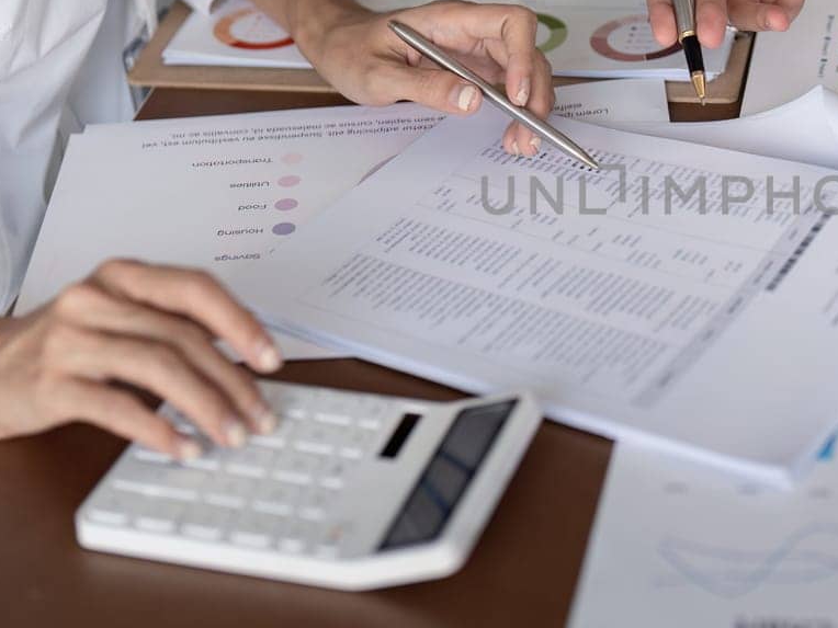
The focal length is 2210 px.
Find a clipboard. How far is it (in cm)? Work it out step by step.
Pixel: (310, 81)
Opposite edges: (137, 66), (743, 81)
Apparent size = √((743 − 137)² + (81 − 66)²) = 606 px
Real size ≈ 30.8 cm
Depth = focal length × real size ÷ apparent size = 2210 × 30.8 ÷ 606 = 112.3 cm
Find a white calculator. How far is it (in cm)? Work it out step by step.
Pixel: (319, 490)
Opposite edges: (77, 525), (519, 458)
Apparent size = √((519 − 77)² + (525 − 458)²) = 447 px
Real size ≈ 16.9 cm
Depth = focal length × real size ÷ apparent size = 2210 × 16.9 ÷ 447 = 83.6 cm
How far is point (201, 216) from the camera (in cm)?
100.0
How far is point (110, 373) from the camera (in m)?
0.849
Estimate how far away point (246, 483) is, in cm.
83.8
